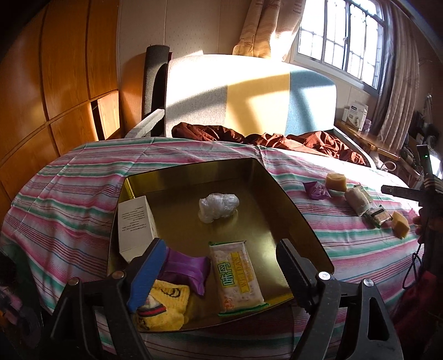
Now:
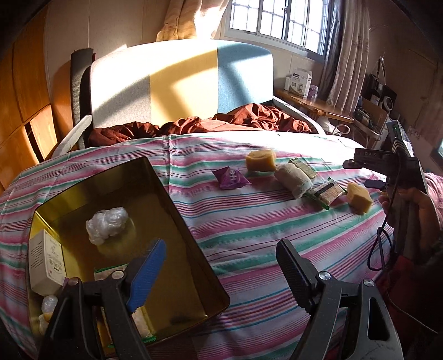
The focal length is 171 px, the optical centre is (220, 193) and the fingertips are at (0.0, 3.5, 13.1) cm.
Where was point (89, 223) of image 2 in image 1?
[204, 201]
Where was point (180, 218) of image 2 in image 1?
[298, 213]
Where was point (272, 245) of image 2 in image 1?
[344, 245]
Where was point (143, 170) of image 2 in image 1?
[248, 169]
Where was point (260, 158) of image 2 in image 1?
[337, 179]
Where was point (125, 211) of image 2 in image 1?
[237, 198]
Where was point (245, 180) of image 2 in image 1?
[327, 194]
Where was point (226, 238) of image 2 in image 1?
[317, 234]
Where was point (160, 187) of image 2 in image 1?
[270, 187]
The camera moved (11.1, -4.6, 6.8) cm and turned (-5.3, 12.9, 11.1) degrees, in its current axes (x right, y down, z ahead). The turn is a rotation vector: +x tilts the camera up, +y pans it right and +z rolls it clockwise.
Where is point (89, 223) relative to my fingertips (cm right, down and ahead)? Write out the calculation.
Same point in image 1: (204, 201)
Lens distortion: too large to triangulate
Estimated depth ≈ 19.8 cm
Right of the camera ≈ -19.8 cm
Down from the camera ≈ 4.5 cm
From the fingertips = (right, down, depth) − fingertips = (-19.8, 4.5, 19.8) − (0.0, 3.5, 13.1) = (-19.8, 1.0, 6.7) cm
Between the fingers? no
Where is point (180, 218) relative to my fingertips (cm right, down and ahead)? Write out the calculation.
Same point in image 1: (298, 213)
Lens distortion: too large to triangulate
Estimated depth ≈ 20.1 cm
Right of the camera = (x − centre x) × depth / focal length = (180 − 220) × 20.1 / 171 = -4.7 cm
Down from the camera = (y − centre y) × depth / focal length = (218 − 193) × 20.1 / 171 = 2.9 cm
From the fingertips = (right, down, depth) − fingertips = (-4.7, 2.9, 20.1) − (0.0, 3.5, 13.1) = (-4.7, -0.6, 7.0) cm
Between the fingers? no
